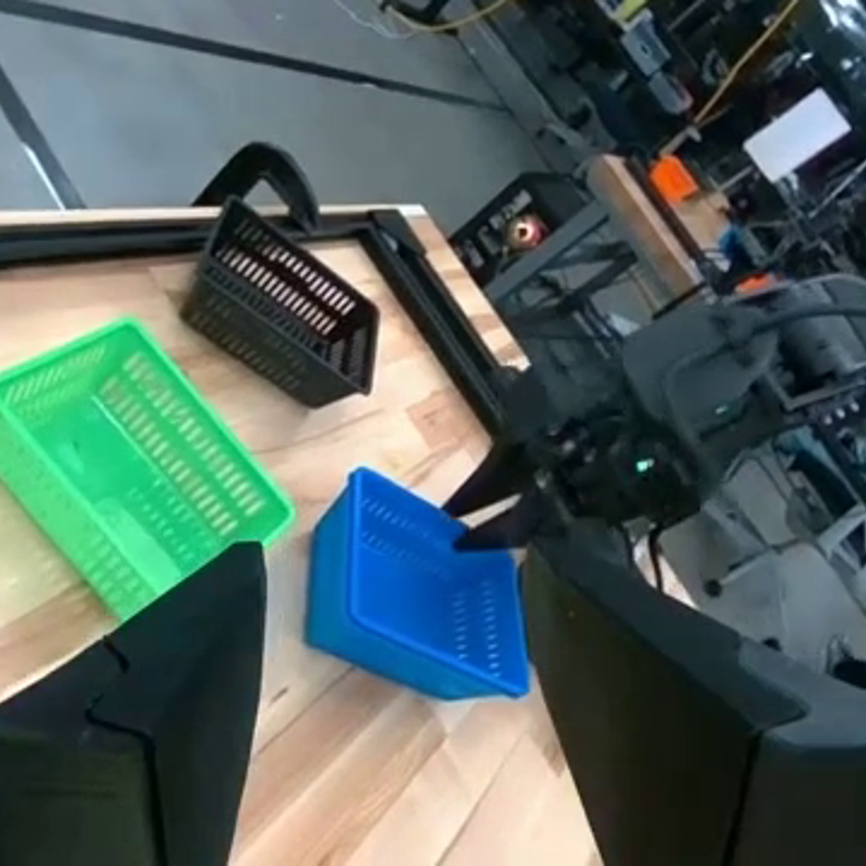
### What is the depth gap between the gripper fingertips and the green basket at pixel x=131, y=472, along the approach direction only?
33.5 cm in the pointing direction.

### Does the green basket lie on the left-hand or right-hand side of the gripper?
The green basket? left.

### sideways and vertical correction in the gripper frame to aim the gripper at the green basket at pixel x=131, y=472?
The gripper should go 12.6 cm left and 12.1 cm down.

